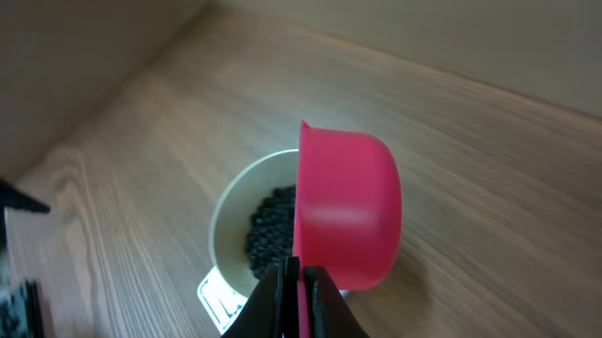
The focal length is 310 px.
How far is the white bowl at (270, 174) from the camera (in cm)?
34.3
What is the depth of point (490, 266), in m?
0.31
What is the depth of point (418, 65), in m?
0.48
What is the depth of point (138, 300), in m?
0.46
